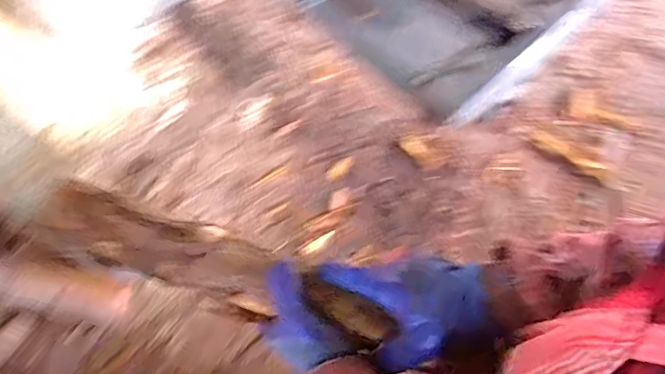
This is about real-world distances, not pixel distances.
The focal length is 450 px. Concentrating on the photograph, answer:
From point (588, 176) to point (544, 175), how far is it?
157 mm

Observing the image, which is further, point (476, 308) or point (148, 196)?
point (148, 196)

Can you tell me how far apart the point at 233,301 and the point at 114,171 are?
4.408 ft

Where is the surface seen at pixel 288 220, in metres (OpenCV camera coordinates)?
(-0.144, 0.110, 1.487)

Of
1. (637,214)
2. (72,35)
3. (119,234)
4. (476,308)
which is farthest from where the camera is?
(72,35)

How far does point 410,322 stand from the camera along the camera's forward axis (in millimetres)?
435

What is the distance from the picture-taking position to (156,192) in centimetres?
163.7

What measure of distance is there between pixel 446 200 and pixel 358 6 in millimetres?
988

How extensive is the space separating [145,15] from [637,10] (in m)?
2.075

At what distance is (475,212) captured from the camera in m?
1.542

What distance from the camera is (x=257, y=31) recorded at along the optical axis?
1872 millimetres

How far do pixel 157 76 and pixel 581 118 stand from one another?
168.7 centimetres

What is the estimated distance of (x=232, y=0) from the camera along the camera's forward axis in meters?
1.858

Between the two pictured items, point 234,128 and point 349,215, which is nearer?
point 349,215

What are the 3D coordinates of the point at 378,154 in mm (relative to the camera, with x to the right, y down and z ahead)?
(164, -118, 1636)

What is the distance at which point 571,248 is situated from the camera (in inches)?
15.51

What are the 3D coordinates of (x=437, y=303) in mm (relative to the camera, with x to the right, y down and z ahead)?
(99, 111, 431)

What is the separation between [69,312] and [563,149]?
1.728 metres

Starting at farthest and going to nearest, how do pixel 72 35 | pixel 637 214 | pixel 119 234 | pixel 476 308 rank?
pixel 72 35 > pixel 637 214 > pixel 119 234 > pixel 476 308

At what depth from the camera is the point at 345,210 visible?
1.535m

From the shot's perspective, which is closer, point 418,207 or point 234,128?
point 418,207

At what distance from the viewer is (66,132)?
1.779 metres

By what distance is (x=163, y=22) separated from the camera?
1.837 meters
